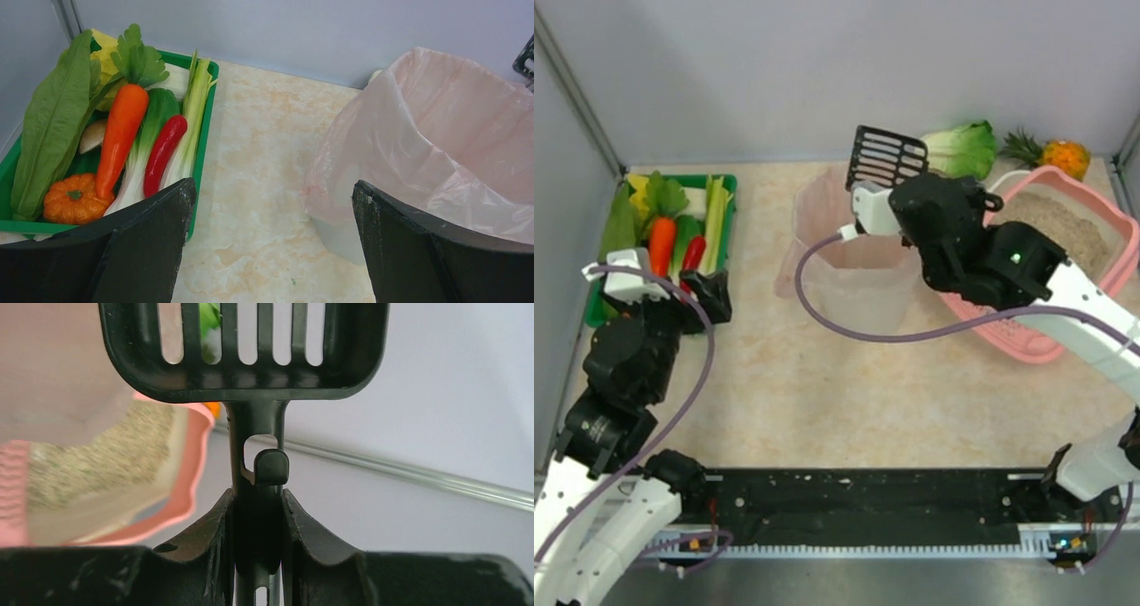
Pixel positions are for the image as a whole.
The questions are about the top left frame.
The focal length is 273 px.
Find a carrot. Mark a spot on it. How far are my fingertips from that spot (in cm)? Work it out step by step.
Where the fingertips would meet: at (271, 187), depth ≈ 14.9 cm
Carrot: at (123, 133), depth ≈ 37.4 cm
Ahead = object depth - fingertip depth = 37.4 - 14.9 = 22.5 cm
Right of the fingertips ≈ -20.5 cm
Down from the fingertips ≈ -4.5 cm
Total distance = √(ahead² + right² + down²) = √(22.5² + (-20.5)² + (-4.5)²) = 30.8 cm
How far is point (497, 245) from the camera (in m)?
0.065
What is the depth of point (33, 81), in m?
0.497
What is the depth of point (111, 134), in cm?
36.6
